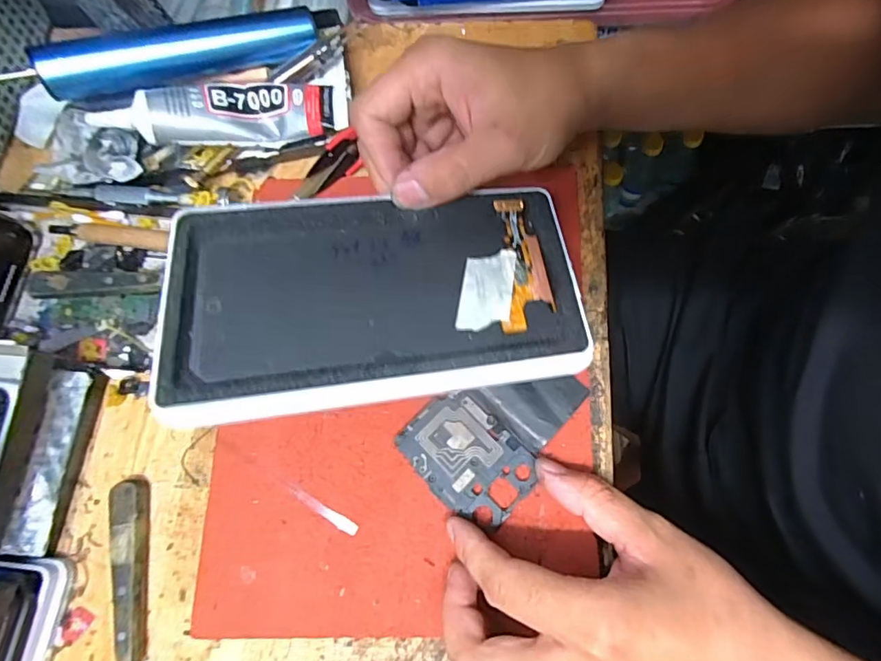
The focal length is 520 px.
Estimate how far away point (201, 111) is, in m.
0.305
